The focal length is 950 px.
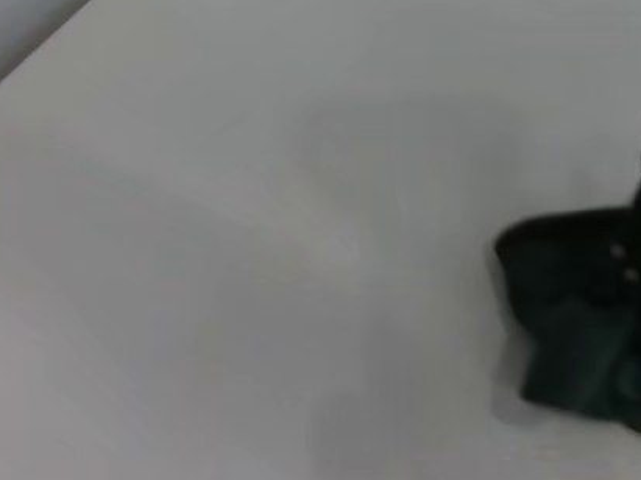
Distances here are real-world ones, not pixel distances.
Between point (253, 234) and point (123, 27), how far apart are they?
13.2 cm

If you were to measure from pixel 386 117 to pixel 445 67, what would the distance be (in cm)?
4.4

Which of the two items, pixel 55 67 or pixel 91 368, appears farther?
pixel 55 67

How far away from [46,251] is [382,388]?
14.5cm

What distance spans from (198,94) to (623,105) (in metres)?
0.199

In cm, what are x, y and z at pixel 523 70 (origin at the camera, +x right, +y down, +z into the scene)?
(9.8, -8.2, 45.7)

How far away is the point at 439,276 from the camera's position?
15.35 inches

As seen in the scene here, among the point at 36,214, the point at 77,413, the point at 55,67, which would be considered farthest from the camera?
the point at 55,67

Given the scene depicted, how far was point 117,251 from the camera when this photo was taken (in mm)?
388

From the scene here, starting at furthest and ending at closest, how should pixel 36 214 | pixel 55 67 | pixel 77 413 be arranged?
pixel 55 67
pixel 36 214
pixel 77 413

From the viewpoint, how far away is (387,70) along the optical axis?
1.480ft

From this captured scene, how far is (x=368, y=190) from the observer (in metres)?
0.412

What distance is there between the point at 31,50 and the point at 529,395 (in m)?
0.287

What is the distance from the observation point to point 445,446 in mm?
350

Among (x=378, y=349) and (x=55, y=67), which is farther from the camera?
(x=55, y=67)

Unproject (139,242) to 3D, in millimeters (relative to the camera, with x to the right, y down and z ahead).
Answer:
(-74, 1, 391)

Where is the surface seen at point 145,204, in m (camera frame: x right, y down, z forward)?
(-0.073, -0.015, 0.401)

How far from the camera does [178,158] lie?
16.35 inches

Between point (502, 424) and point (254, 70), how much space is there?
200mm

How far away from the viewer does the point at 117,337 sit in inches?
14.43

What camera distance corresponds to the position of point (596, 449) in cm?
35.3

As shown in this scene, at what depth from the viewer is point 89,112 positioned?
0.426m
